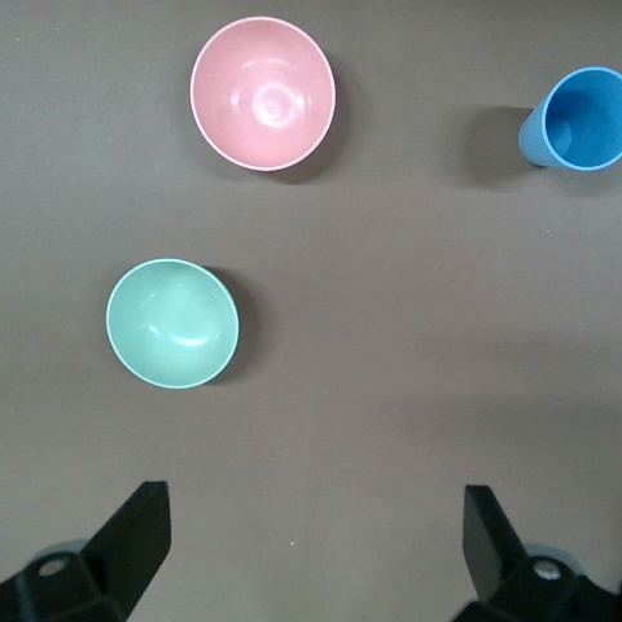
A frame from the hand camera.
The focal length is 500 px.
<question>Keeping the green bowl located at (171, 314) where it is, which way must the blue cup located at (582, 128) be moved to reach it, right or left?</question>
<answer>left</answer>
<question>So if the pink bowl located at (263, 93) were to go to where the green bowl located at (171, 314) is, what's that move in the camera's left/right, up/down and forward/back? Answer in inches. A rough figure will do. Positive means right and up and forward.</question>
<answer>-4, -9, 2</answer>
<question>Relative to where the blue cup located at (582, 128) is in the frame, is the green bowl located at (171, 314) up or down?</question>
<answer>down</answer>
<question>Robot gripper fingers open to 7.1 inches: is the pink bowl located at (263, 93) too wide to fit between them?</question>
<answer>No.</answer>
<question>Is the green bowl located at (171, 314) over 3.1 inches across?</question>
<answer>Yes.</answer>
